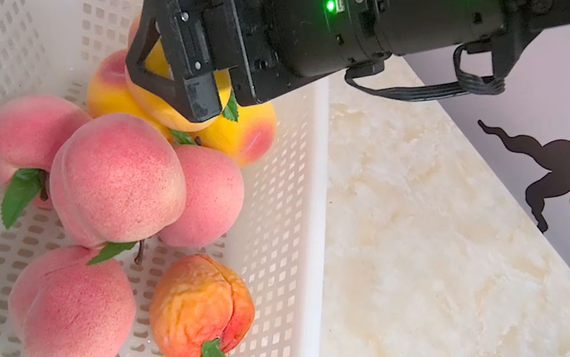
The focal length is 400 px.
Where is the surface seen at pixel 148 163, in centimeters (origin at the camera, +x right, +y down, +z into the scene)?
(-7.7, -0.7, 22.5)

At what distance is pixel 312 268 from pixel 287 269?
0.024 meters

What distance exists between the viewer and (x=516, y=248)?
1.736 feet

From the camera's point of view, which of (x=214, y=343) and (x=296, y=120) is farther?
(x=296, y=120)

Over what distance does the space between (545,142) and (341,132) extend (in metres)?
0.323

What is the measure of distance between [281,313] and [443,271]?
26.7 cm

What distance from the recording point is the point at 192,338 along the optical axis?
24.6cm

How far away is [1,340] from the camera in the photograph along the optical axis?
0.244 metres

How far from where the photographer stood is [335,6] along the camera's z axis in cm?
19.4

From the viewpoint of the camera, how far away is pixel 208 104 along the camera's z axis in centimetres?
21.4

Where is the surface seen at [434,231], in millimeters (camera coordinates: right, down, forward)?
(177, 61, 483)

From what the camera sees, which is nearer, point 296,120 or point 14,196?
point 14,196

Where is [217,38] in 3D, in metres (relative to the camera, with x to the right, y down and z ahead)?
(-0.034, -0.063, 0.205)

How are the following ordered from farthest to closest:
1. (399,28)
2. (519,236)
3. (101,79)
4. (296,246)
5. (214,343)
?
(519,236)
(101,79)
(296,246)
(214,343)
(399,28)

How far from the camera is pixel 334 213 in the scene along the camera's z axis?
17.00 inches

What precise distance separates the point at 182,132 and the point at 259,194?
8.9cm

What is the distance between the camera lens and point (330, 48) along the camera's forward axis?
8.01 inches

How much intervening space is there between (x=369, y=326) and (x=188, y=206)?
0.213 metres

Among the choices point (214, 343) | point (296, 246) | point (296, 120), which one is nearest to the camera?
point (214, 343)

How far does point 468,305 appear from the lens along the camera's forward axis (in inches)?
17.54

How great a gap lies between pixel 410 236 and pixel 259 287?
0.230 m

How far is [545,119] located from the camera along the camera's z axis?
1.959 ft

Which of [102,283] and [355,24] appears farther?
[102,283]
